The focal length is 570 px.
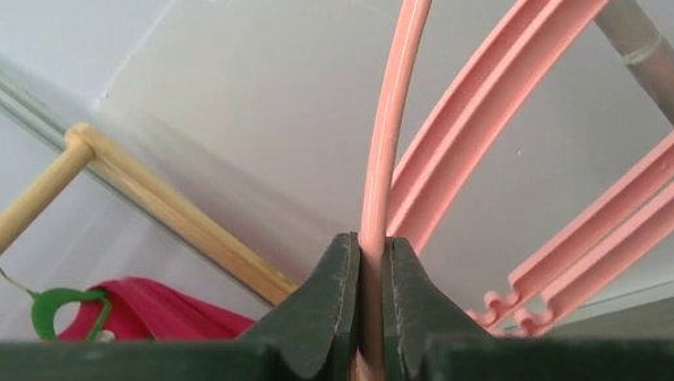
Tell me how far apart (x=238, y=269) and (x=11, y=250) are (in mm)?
266

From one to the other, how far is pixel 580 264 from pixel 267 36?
1.385 ft

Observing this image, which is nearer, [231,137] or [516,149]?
[516,149]

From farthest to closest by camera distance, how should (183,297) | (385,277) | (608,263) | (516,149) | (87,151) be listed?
(183,297) → (87,151) → (516,149) → (608,263) → (385,277)

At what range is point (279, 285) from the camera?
76.7 centimetres

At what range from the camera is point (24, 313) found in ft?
2.204

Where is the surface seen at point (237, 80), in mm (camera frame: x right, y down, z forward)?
(-110, -123, 644)

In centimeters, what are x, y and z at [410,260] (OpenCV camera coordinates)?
(1.6, 1.5, 12.0)

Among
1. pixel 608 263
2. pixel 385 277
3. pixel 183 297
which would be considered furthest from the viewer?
pixel 183 297

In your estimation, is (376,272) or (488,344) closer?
(488,344)

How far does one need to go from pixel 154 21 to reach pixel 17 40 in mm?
212

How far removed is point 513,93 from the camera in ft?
0.720

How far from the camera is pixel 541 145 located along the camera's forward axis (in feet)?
1.828

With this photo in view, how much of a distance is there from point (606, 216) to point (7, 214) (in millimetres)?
567

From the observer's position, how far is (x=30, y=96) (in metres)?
0.775

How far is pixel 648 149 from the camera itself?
515 millimetres

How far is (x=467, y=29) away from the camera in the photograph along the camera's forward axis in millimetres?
507

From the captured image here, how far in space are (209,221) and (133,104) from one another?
0.570ft

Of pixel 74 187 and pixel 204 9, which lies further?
pixel 74 187

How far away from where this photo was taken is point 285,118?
2.160 ft

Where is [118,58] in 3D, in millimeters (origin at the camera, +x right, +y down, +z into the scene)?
(-254, -155, 682)

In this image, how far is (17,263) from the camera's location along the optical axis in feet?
2.302

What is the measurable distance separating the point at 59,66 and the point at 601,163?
643 millimetres
